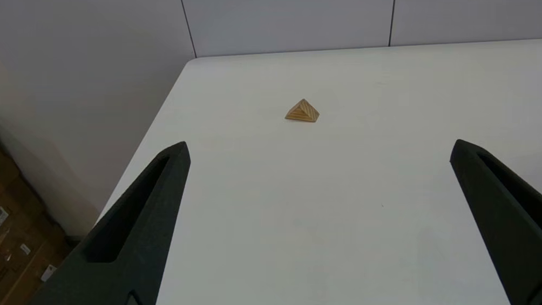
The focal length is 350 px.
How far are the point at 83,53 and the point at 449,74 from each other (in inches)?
28.73

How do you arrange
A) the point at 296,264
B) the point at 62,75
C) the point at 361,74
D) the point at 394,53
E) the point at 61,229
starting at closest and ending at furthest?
the point at 296,264 < the point at 361,74 < the point at 394,53 < the point at 62,75 < the point at 61,229

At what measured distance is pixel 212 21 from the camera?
0.706 metres

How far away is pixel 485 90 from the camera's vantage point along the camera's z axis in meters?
0.533

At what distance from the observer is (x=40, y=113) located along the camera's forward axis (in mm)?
881

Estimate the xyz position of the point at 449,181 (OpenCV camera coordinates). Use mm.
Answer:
(209, 33, 389)

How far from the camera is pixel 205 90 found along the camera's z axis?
0.626 meters

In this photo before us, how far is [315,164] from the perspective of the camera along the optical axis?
43.9 centimetres

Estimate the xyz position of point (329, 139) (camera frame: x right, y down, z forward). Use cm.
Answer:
(8.1, -1.8, 47.7)

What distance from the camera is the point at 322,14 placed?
26.67 inches

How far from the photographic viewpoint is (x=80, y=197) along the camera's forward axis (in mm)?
1133

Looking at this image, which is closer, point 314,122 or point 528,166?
point 528,166

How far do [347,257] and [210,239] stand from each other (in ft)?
0.464

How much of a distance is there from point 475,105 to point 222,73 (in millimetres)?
442

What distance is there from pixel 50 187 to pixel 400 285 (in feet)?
3.719

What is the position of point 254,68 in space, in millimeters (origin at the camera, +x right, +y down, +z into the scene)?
(-30, -160, 677)

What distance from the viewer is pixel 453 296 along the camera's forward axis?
283mm

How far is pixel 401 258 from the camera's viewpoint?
0.318 meters

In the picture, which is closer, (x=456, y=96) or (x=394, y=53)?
(x=456, y=96)

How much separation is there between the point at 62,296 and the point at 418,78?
0.617 m

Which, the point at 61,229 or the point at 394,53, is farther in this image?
the point at 61,229

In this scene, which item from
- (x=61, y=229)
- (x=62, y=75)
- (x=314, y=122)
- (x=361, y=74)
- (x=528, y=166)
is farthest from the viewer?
(x=61, y=229)

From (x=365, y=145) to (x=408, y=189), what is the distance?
0.093 metres
